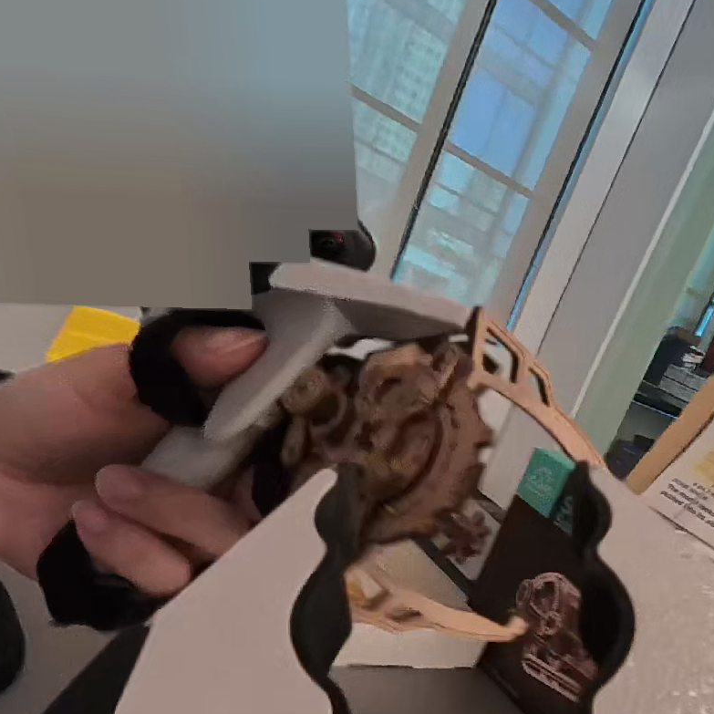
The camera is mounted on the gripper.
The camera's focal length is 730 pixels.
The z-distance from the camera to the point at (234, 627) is 9 cm.
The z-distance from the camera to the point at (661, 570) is 9 cm.
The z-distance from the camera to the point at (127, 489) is 23 cm.
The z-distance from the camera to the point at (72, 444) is 25 cm.
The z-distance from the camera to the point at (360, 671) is 46 cm.
